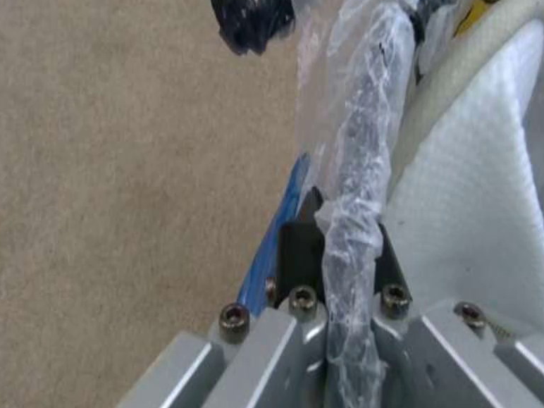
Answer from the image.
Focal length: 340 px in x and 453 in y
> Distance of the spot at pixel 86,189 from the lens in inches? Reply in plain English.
Roughly 16.9 inches from the viewpoint.
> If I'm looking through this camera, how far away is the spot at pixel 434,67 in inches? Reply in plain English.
It's roughly 4.7 inches from the lens.
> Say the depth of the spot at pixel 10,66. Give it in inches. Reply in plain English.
That's 19.1 inches.
